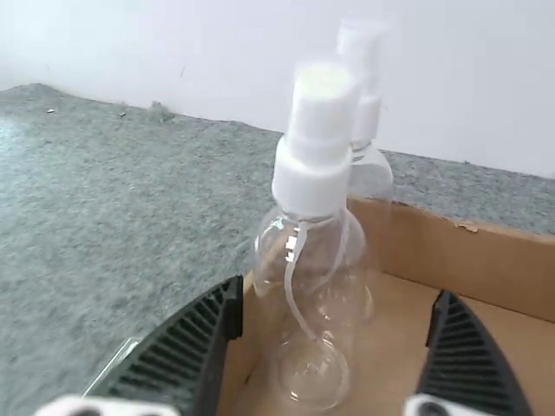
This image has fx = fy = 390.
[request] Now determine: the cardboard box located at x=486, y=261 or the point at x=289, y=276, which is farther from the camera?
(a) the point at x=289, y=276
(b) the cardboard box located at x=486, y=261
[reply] (b)
